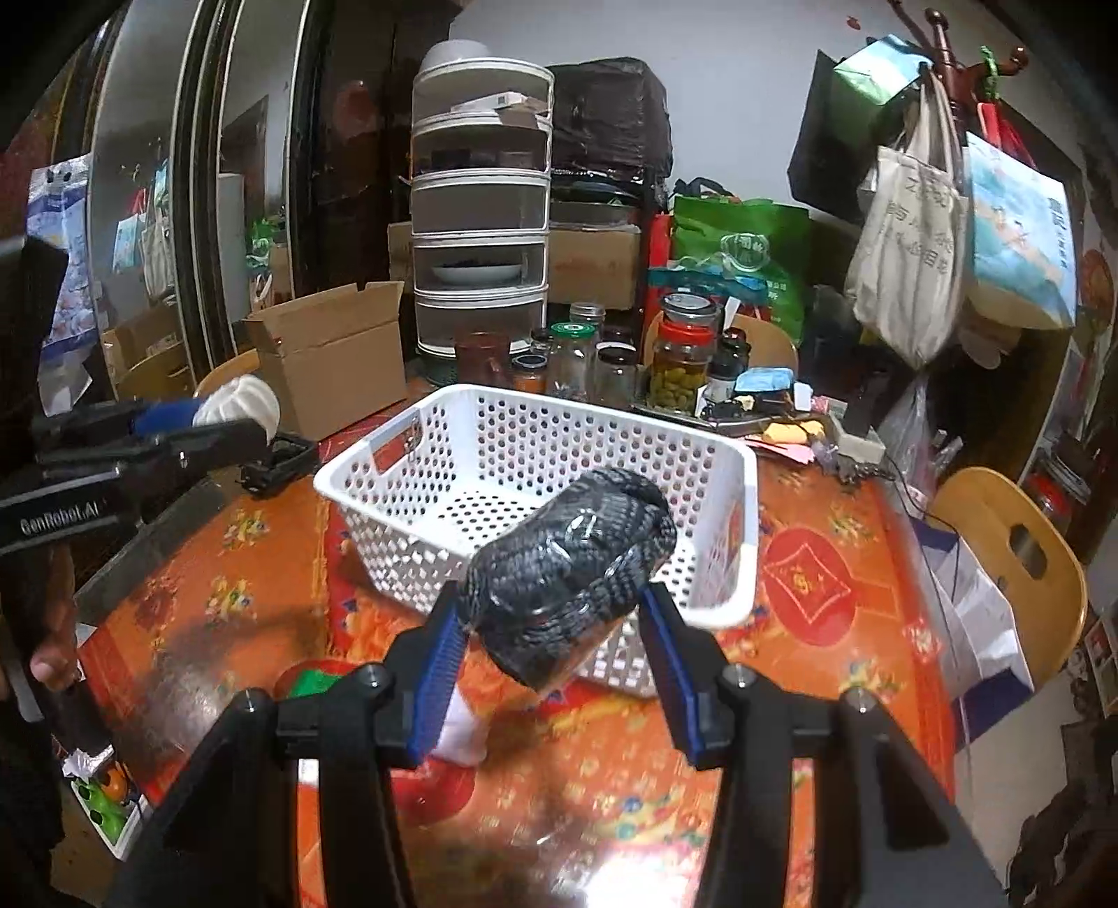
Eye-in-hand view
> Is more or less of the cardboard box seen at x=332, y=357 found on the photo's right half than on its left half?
less
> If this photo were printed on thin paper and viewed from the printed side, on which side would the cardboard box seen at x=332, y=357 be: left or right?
left
